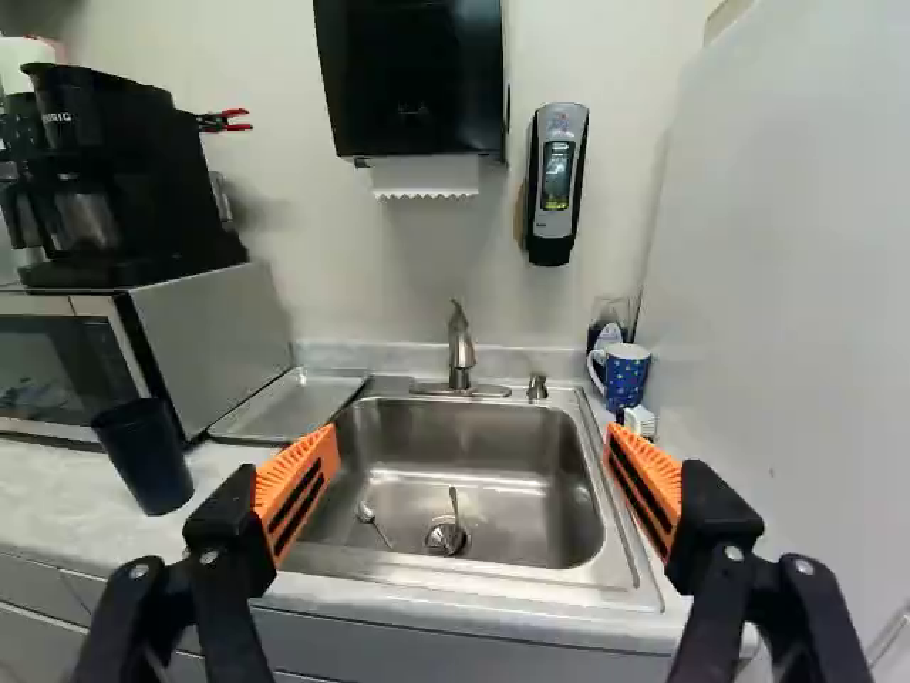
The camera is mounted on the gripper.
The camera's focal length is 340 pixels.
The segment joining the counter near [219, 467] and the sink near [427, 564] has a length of 0.44 m.
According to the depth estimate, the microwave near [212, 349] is 0.69 m from the camera.
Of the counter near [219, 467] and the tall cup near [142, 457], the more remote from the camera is the counter.
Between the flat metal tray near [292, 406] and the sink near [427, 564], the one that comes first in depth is the sink.
